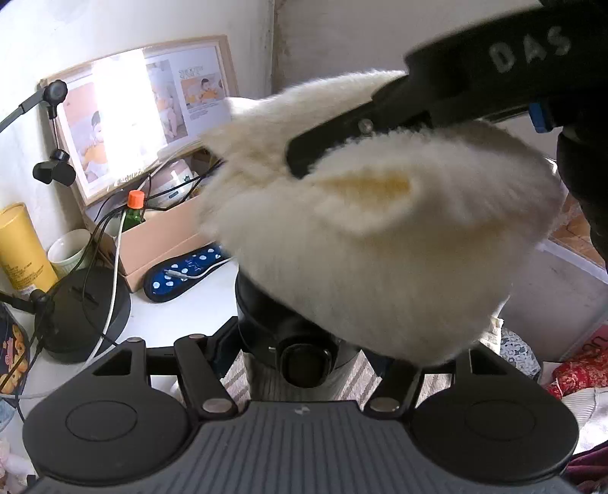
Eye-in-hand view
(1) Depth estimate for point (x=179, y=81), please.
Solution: 41.6 cm.
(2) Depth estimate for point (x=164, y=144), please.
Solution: 43.4 cm.
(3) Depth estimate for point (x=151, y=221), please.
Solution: 33.9 cm.
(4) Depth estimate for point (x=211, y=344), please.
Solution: 9.8 cm.
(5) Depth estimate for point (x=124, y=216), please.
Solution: 31.9 cm.
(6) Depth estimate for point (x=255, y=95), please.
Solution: 62.4 cm.
